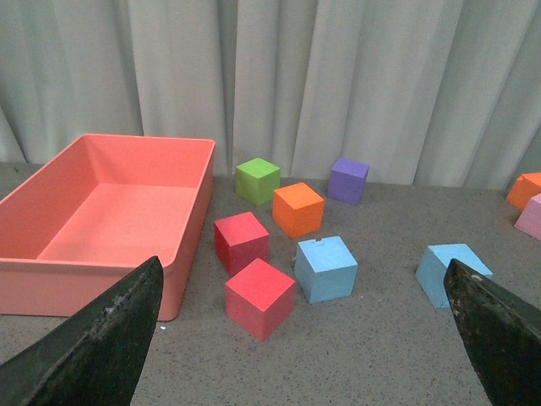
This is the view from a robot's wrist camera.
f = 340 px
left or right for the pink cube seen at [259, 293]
left
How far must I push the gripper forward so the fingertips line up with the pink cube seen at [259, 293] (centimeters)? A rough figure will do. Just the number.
20
